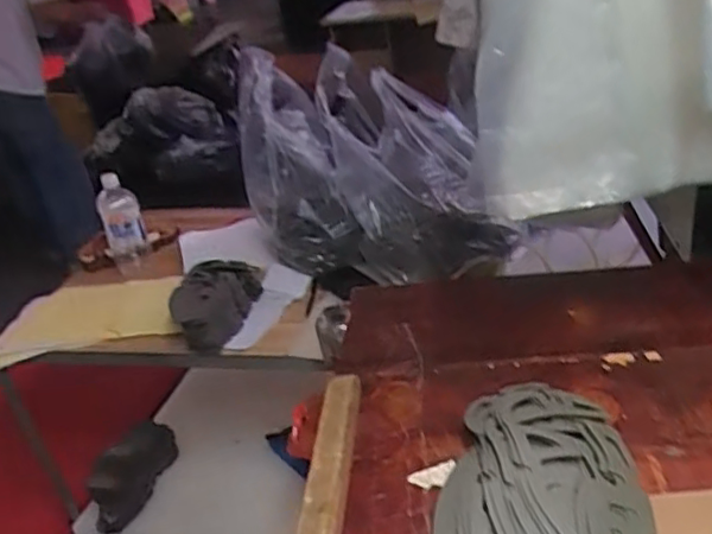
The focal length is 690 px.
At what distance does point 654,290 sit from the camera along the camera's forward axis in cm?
83.0

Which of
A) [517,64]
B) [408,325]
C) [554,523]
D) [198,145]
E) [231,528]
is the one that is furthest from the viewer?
[198,145]

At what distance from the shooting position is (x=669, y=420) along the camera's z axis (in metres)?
0.639

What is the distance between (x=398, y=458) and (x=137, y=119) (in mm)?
2353

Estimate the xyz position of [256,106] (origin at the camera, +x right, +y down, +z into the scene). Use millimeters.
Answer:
(-175, -285, 1233)

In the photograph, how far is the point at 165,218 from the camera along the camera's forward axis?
5.430ft

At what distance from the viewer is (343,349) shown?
0.836m

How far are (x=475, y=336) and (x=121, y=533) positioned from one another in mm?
969

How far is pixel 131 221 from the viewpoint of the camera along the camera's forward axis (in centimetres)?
137.2

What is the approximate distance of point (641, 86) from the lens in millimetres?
595

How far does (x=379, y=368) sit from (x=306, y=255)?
0.597m

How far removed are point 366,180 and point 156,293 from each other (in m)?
0.482

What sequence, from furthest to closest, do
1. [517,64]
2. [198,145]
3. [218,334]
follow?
[198,145] → [218,334] → [517,64]

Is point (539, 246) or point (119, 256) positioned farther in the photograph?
point (119, 256)

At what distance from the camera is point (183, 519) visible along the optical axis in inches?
56.17

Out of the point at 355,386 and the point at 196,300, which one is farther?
the point at 196,300

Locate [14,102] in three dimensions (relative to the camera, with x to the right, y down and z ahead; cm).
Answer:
(-98.8, -47.6, 204.7)

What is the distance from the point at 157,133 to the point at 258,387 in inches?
58.34

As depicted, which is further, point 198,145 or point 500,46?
point 198,145

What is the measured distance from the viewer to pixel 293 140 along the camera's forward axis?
50.13 inches

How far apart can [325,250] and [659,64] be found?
0.827 metres

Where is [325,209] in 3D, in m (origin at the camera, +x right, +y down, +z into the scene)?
(-0.058, -0.110, 1.328)

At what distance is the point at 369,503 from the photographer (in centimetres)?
60.8
